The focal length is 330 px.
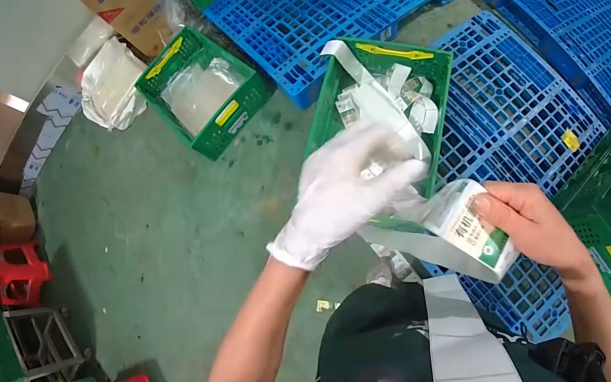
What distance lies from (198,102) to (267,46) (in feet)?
1.417

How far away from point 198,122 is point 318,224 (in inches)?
53.49

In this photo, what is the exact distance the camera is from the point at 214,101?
4.996ft

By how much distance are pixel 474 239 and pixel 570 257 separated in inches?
3.71

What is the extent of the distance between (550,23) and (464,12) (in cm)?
39.4

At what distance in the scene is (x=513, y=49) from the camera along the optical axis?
41.25 inches

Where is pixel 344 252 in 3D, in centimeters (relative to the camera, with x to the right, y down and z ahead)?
(14.2, 22.4, 120.4)

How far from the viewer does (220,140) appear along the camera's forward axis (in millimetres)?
1362

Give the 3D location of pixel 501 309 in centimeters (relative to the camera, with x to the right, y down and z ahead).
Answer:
(64.5, 39.3, 91.7)

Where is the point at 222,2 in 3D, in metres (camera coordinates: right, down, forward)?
(-0.458, -0.924, 1.420)

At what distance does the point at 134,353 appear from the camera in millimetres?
1349

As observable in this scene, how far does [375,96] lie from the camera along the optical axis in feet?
3.674

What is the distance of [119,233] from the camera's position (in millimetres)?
1482

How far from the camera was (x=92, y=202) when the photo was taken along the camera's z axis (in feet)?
5.112

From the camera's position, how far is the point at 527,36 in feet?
3.794

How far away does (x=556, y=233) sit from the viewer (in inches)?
8.77

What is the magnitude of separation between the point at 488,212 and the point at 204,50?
160.8 cm
